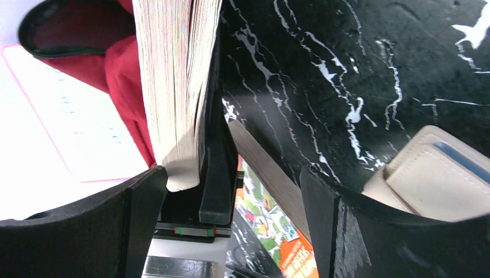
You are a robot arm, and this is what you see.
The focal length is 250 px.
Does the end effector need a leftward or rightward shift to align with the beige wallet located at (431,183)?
right
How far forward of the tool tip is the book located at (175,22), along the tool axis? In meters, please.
0.026 m
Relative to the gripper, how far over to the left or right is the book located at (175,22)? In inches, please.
0.9 in to the left
